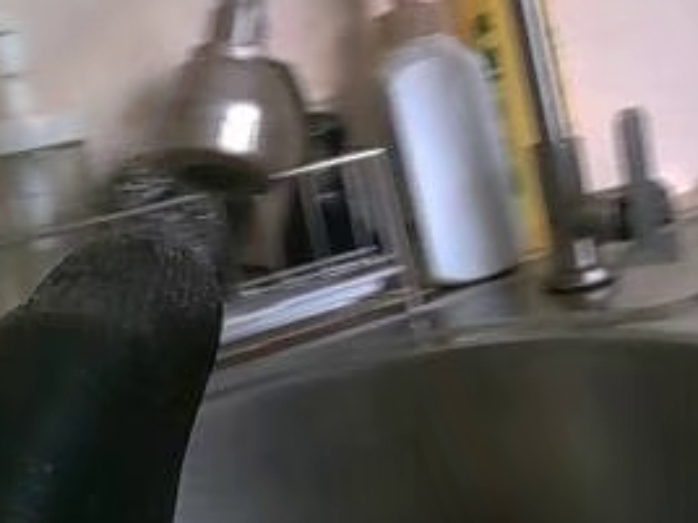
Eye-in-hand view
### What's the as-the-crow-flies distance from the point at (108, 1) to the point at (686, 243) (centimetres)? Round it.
Roughly 34 cm.

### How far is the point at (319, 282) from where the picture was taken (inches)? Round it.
Roughly 21 in.

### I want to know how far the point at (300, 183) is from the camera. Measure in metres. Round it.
Roughly 0.53 m.

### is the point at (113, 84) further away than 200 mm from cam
Yes.

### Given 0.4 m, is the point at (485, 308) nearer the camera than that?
No.

